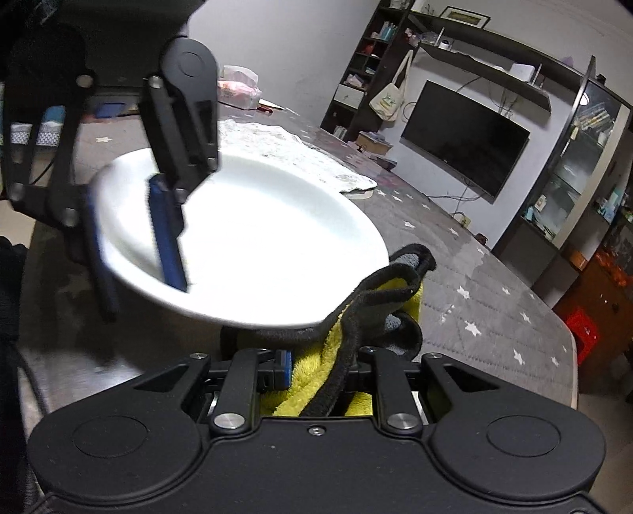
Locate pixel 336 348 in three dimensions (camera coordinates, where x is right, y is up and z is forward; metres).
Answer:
(0.008, -0.032, 0.106)

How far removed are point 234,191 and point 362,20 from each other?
9.770 ft

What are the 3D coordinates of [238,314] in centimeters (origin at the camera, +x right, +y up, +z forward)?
(-3.0, -2.1, 11.1)

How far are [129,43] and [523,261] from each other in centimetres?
235.4

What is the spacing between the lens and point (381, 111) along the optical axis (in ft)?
8.04

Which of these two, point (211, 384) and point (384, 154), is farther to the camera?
point (384, 154)

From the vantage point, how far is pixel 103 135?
300 millimetres

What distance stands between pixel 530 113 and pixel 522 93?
169mm

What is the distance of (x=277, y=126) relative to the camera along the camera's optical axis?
24.96 inches

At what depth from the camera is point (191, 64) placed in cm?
13.0

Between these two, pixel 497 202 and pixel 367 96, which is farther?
pixel 367 96

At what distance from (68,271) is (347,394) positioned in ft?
0.59

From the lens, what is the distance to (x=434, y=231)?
0.48m

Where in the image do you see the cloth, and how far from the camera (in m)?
[380, 293], 0.123 m

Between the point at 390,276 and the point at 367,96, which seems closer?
the point at 390,276

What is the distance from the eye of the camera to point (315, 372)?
0.346 feet

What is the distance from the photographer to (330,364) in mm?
102

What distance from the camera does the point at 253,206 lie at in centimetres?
24.6
